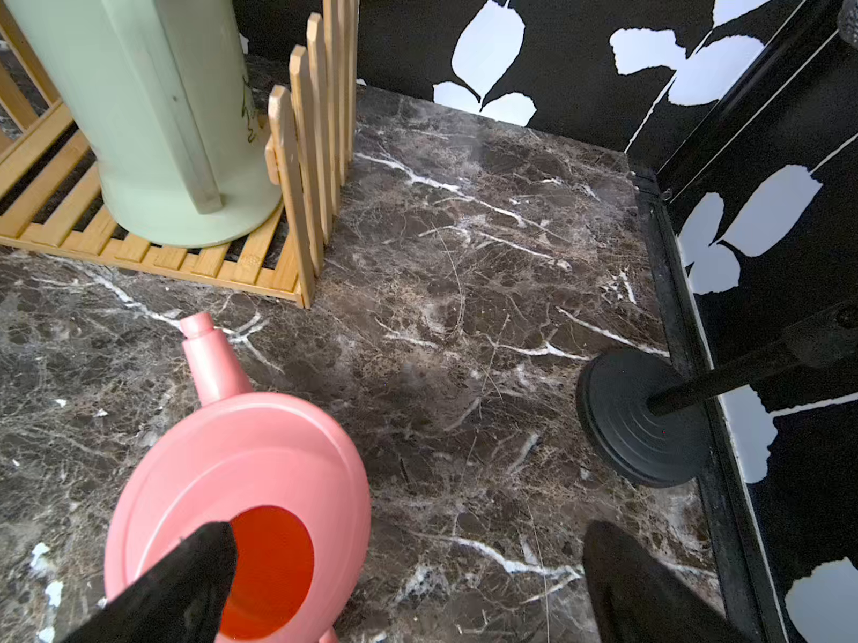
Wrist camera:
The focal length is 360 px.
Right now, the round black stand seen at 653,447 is 282 millimetres from the gripper tips.
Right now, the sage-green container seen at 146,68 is 249 millimetres from the gripper tips.
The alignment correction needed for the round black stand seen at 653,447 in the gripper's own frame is 199 millimetres right and 120 millimetres down.
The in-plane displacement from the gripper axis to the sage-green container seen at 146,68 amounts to 140 millimetres left and 119 millimetres up.
